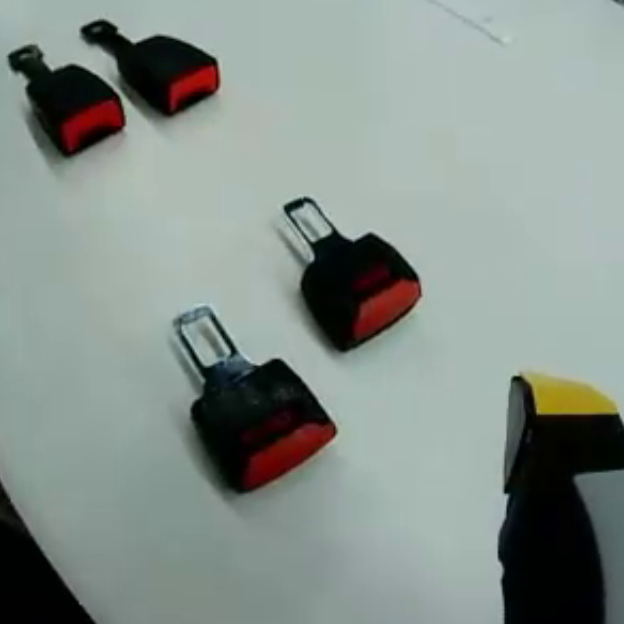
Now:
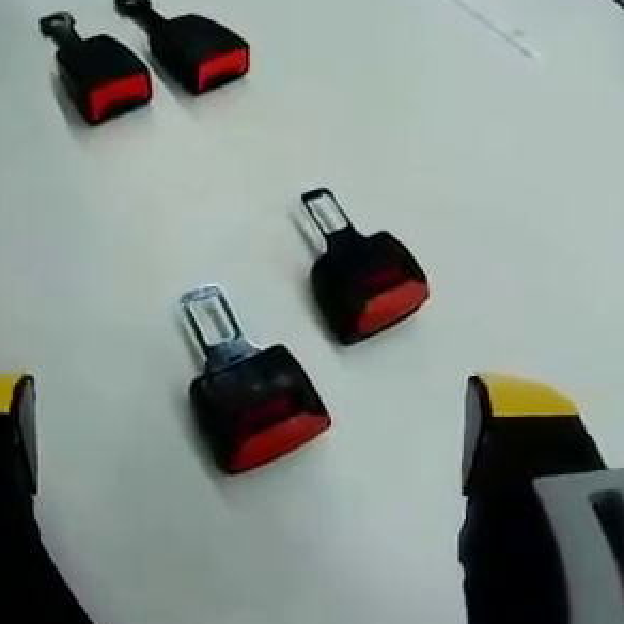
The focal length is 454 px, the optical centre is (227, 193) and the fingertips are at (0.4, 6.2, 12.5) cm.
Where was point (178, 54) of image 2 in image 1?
[148, 77]
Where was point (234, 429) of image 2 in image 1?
[240, 447]
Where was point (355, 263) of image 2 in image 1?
[344, 269]
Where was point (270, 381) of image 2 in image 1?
[270, 396]
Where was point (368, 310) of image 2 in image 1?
[362, 315]
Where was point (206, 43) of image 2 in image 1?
[174, 64]
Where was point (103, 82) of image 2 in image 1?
[74, 112]
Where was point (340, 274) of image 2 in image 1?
[330, 281]
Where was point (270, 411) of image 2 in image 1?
[274, 425]
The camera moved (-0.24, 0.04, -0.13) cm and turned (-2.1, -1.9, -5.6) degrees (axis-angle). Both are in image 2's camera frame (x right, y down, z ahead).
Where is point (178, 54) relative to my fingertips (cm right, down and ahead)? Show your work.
Match in image 1: (148, 77)
Lens distortion: small
Without the rotation = (148, 77) rotated by (2.1, 1.9, 5.6) degrees = (175, 53)
Disparity in x = 175 - 178 = -3 px, too small to triangulate
Depth by eye ≈ 31.3 cm
Right of the camera ≈ -3.5 cm
Down from the camera ≈ -9.9 cm
From the fingertips = (right, down, depth) - fingertips = (-3.5, -9.9, 31.3) - (0.4, 6.2, 12.5) = (-3.9, -16.1, 18.8) cm
Would closing now pinch that exact spot? no
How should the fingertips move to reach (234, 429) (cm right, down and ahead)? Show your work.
Match in image 1: (240, 447)
Lens distortion: too large to triangulate
Depth by eye ≈ 16.6 cm
Right of the camera ≈ 0.3 cm
Down from the camera ≈ 9.6 cm
From the fingertips = (right, down, depth) - fingertips = (0.3, 9.6, 16.6) - (0.4, 6.2, 12.5) = (-0.1, 3.4, 4.1) cm
Would closing now pinch that exact spot? no
